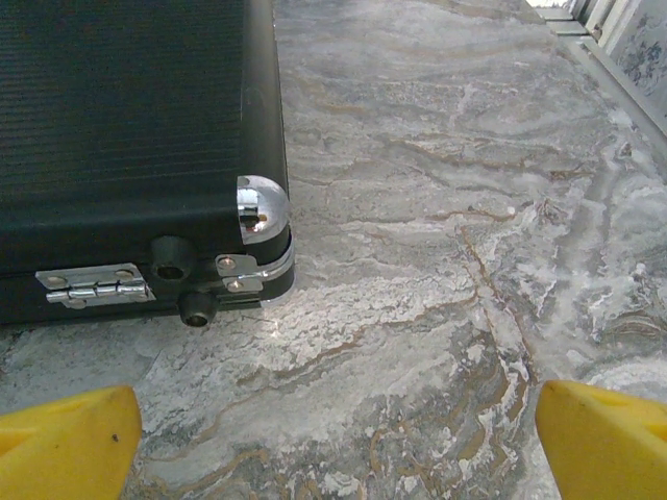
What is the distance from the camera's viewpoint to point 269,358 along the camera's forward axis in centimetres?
16.2

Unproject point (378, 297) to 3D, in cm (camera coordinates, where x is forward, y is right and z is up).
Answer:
(18.0, 1.9, -2.1)

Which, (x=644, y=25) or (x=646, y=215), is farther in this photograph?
(x=644, y=25)

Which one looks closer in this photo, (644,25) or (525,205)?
(525,205)

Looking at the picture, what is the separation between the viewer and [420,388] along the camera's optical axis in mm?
157

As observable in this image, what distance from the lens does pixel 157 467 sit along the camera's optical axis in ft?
0.45

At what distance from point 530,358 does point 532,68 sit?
23.5cm

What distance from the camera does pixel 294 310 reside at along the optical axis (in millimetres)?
175

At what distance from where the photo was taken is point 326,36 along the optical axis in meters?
0.32

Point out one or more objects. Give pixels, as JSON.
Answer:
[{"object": "black case", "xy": [126, 136]}]

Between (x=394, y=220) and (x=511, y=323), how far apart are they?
0.07 metres

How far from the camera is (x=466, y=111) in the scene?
265 millimetres

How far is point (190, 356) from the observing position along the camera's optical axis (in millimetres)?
161

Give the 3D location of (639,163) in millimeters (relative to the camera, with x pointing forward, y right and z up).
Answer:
(241, 182, 52)

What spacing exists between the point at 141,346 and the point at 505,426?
0.474 feet

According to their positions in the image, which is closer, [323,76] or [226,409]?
[226,409]

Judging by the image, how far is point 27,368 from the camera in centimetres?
15.6

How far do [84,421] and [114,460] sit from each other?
0.60 inches
